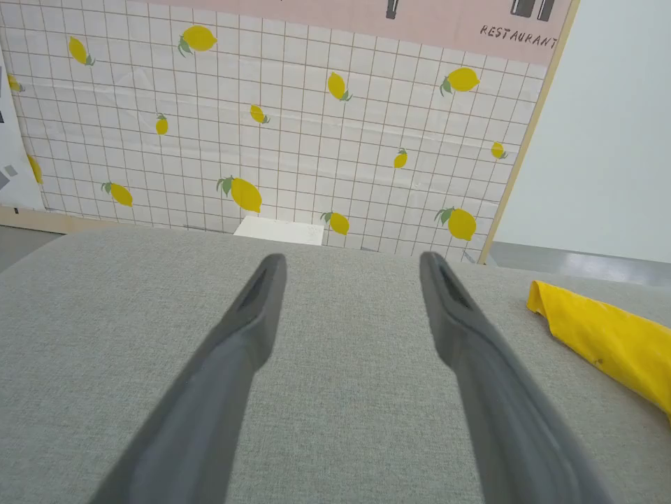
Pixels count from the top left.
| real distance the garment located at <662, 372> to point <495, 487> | 29.6 centimetres. |
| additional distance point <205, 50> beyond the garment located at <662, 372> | 49.1 centimetres. |
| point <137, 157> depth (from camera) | 88.3 centimetres. |
